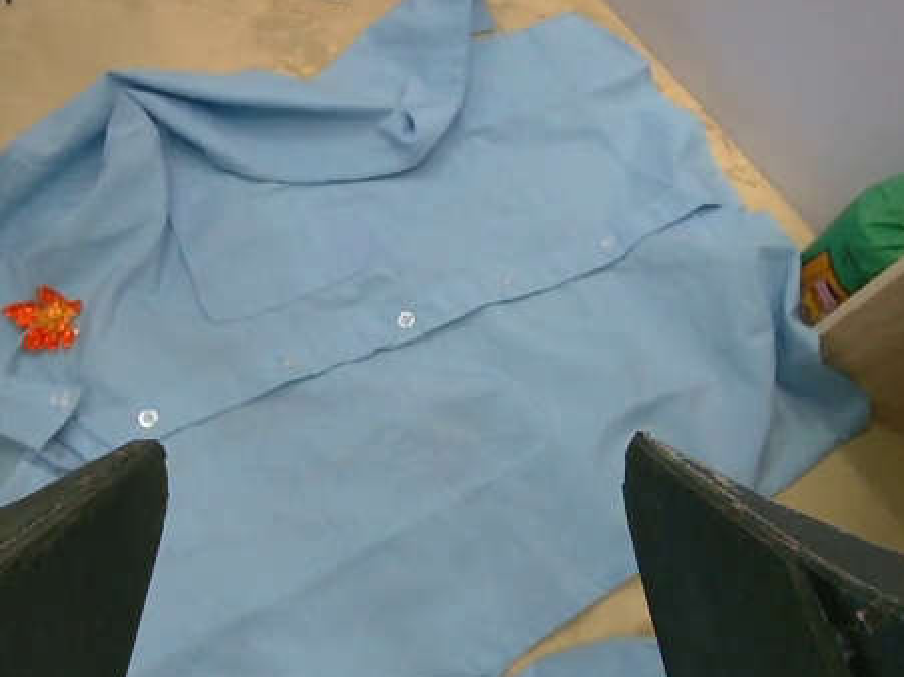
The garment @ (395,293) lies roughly 40.0 cm from the fingertips.
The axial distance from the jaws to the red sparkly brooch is 25.0 cm.
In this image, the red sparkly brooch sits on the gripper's left.
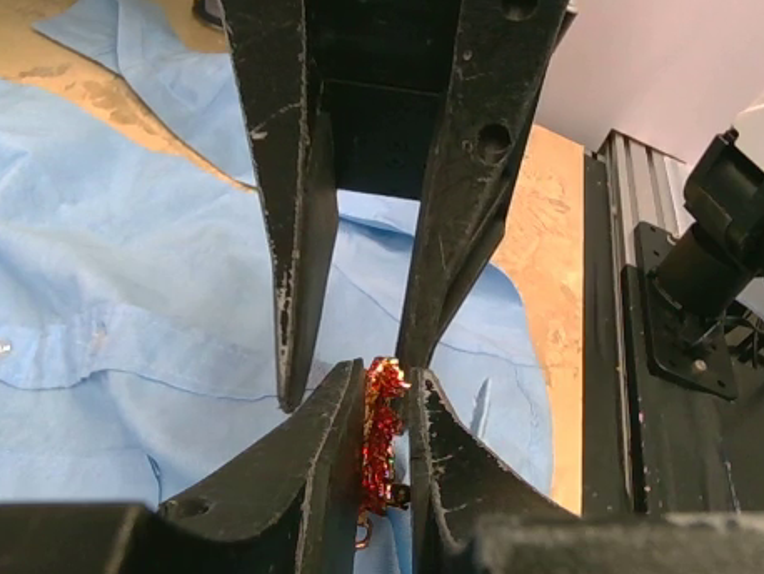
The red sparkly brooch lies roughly 2.7 cm from the fingertips.
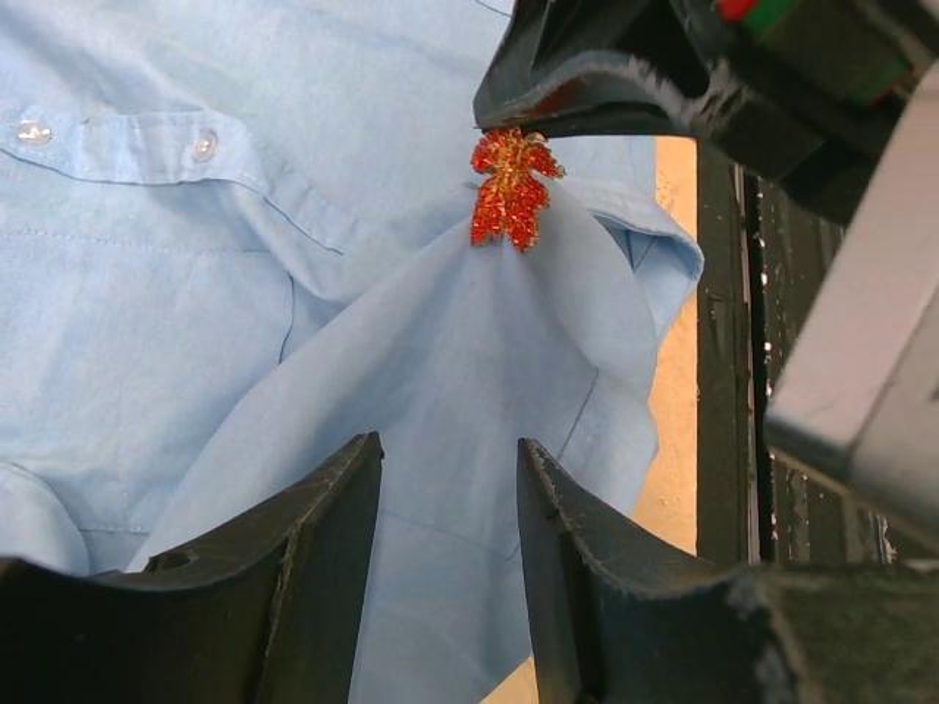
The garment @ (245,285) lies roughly 14.3 cm from the fingertips.
